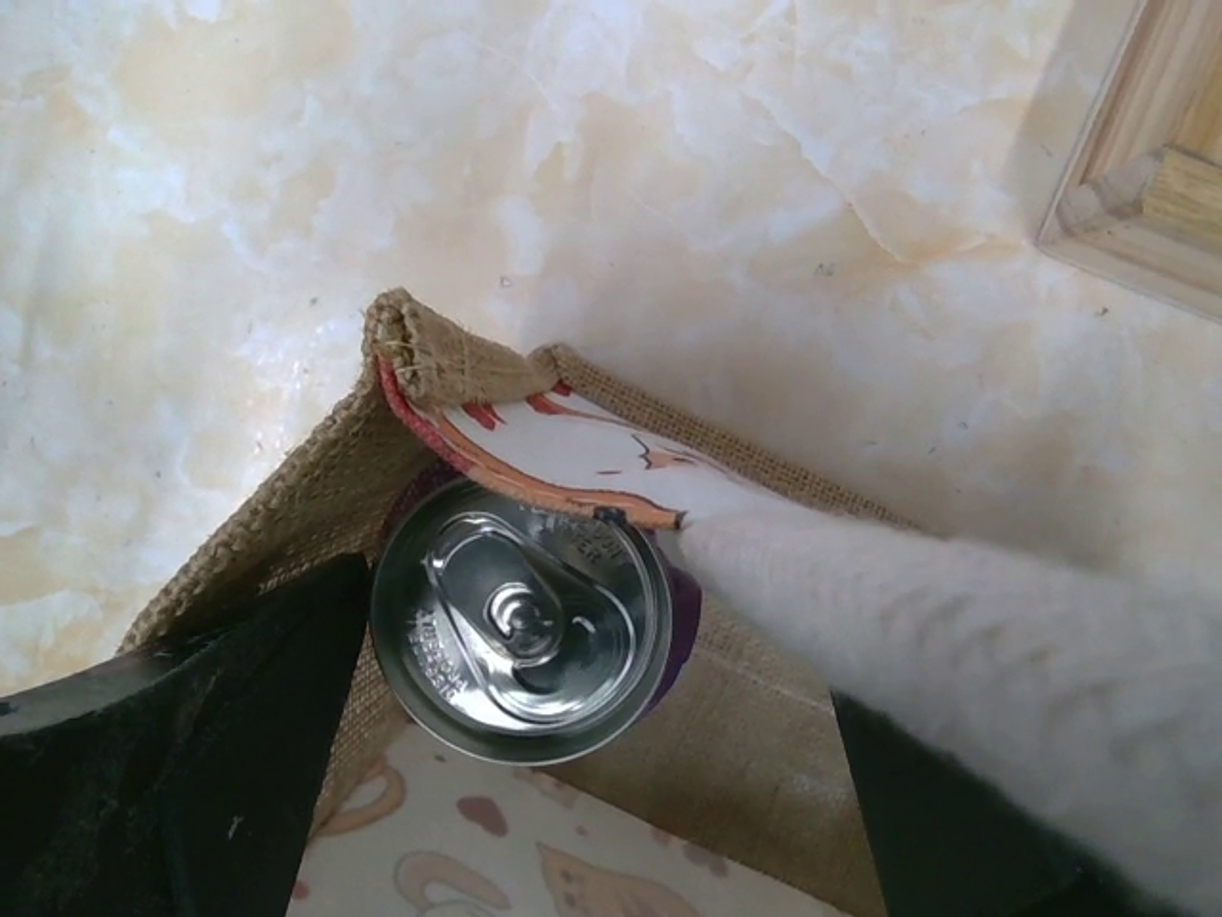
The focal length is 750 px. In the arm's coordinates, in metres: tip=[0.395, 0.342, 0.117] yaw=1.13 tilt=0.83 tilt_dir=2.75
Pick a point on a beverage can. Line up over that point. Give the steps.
Beverage can: at (520, 621)
Where the gripper would land: (592, 566)
Offset right in the image: about -0.012 m
Offset up in the image: about -0.007 m
Image right, in the arm's axes = (cos(yaw), sin(yaw)) = (cos(1.13), sin(1.13)) = (0.427, 0.904)
Image up, in the arm's axes = (-sin(yaw), cos(yaw)) = (-0.904, 0.427)
Move = offset right * image right + offset up * image up = -0.012 * (0.427, 0.904) + (-0.007) * (-0.904, 0.427) = (0.001, -0.014) m
Target = tip + move = (0.395, 0.342) + (0.001, -0.014) = (0.396, 0.328) m
Distance to move = sqrt(0.001^2 + (-0.014)^2) = 0.014 m
Lined up to begin with (within 0.02 m)? 0.014 < 0.02, so yes
